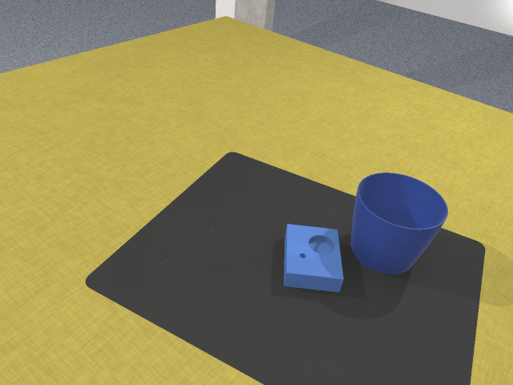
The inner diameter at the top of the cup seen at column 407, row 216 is 3.6 in.
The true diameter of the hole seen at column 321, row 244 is 1.1 in.
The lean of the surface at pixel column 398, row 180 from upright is 4 deg.
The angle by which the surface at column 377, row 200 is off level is 82 deg.
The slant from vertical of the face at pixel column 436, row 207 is 5 deg.
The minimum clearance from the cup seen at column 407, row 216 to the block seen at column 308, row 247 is 0.6 in.
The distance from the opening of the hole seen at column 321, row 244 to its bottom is 0.3 in.
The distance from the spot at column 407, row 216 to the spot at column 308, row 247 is 5.2 in.
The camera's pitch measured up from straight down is 52 deg.
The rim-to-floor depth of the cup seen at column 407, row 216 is 2.8 in.
